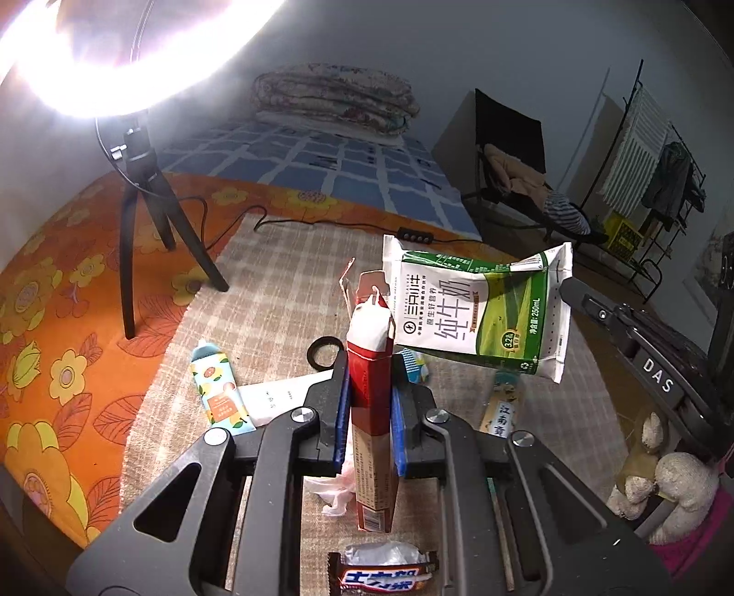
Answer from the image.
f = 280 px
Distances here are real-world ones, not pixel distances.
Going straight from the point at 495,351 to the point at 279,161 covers 29 in.
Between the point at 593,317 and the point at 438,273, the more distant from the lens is the point at 438,273.
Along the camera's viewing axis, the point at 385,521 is 5 in out.
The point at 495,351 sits 7 in from the camera.
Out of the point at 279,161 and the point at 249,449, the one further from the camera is the point at 279,161.
